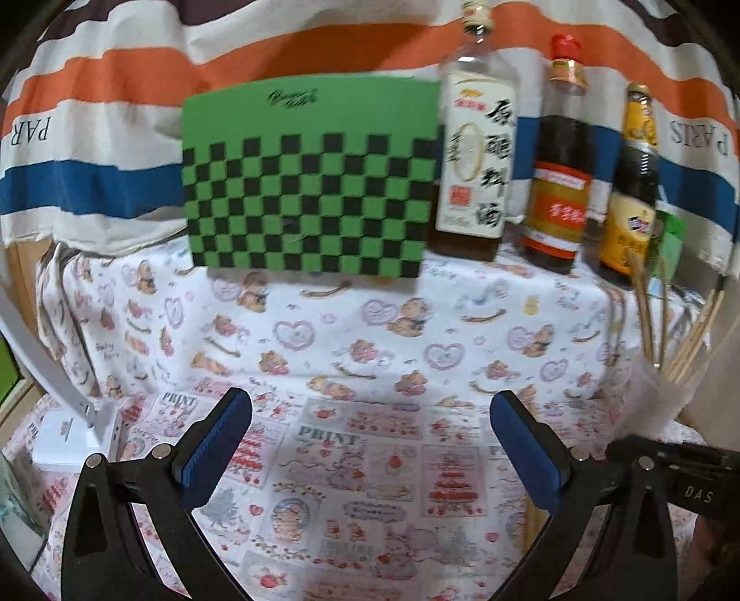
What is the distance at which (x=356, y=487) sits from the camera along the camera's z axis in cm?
19.0

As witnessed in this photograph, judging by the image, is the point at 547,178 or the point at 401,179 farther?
the point at 547,178

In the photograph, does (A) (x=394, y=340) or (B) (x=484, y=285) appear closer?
(B) (x=484, y=285)

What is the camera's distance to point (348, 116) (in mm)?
139

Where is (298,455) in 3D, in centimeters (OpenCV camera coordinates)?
(-5.9, 12.4, 21.2)

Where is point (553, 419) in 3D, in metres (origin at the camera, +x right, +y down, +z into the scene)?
(0.207, 0.124, 0.252)

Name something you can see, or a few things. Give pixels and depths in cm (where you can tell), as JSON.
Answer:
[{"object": "patterned bench", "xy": [361, 333], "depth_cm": 24.0}, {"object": "green board", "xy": [310, 185], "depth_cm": 16.2}, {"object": "clear cup", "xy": [666, 393]}]

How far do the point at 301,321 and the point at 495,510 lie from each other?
0.23m

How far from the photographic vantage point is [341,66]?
21.4 centimetres

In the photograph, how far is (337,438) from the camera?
235mm

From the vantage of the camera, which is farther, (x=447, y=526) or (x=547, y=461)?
(x=447, y=526)

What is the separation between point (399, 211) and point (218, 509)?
25.0 cm

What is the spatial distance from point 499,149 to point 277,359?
26.9 centimetres

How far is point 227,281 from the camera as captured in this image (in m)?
0.22

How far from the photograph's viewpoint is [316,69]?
0.686 feet

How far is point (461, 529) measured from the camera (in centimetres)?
15.5

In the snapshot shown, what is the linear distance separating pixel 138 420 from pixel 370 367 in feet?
0.89

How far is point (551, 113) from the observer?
17.9 centimetres
